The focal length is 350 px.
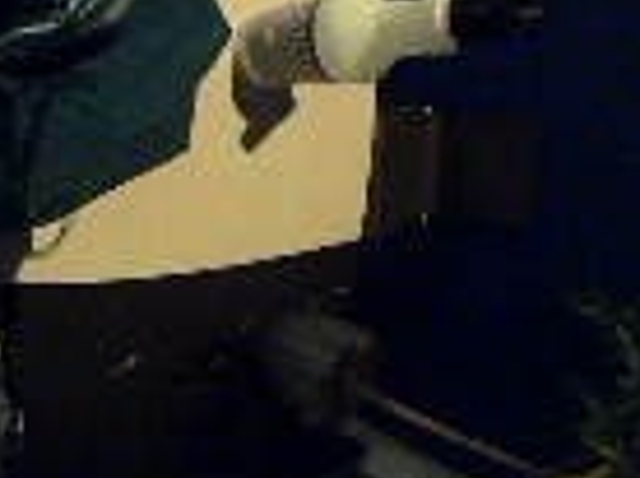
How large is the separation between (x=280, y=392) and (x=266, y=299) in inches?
17.65

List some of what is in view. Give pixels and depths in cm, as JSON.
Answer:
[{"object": "crumpled teal cloth", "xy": [6, 48], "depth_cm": 9.5}]

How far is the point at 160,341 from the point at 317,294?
2.887 ft

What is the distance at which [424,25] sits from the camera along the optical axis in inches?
7.58

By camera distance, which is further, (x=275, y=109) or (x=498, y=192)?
(x=498, y=192)

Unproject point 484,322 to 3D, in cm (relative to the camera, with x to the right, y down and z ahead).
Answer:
(71.1, 40.4, 156.2)

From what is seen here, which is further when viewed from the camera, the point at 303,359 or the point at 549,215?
the point at 303,359

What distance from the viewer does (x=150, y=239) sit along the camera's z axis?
31.1cm

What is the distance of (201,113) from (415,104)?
1384 mm

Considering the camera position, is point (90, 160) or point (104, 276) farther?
point (104, 276)

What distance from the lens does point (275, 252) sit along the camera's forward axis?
0.43 metres

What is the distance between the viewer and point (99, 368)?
1267mm

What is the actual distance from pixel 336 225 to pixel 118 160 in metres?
0.31

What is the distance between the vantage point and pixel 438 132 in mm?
1378

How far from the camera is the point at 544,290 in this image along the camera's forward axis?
1.33m

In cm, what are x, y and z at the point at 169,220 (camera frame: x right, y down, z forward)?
(-14.0, -1.1, 31.7)

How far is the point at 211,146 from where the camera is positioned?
12.70 inches

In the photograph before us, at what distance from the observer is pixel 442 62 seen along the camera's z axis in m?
1.33
